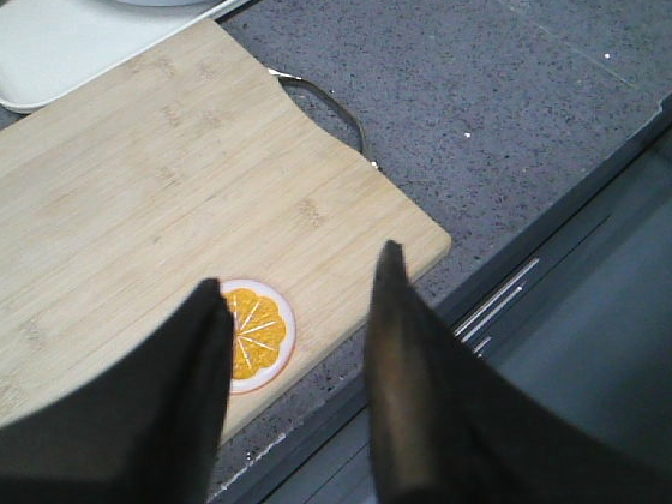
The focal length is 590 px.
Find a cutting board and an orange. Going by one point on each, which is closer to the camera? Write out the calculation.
Cutting board: pixel (177, 173), depth: about 35.0 cm
Orange: pixel (264, 321), depth: about 29.4 cm
Comparison: 29.4 < 35.0
Closer to the camera: orange
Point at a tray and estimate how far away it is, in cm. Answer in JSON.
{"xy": [51, 35], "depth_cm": 44.0}
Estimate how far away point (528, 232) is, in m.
0.34
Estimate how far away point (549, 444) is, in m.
0.07
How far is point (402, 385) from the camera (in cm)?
9.6
